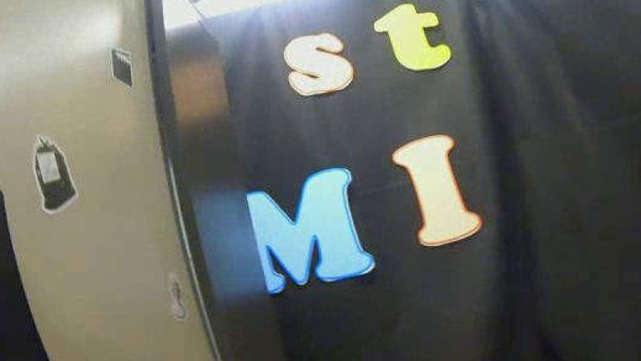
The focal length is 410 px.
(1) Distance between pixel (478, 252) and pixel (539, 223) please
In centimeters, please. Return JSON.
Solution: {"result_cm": 20.0}
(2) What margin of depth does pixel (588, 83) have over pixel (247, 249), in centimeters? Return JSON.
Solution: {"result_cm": 16.0}
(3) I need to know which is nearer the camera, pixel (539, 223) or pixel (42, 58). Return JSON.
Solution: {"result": "pixel (42, 58)"}
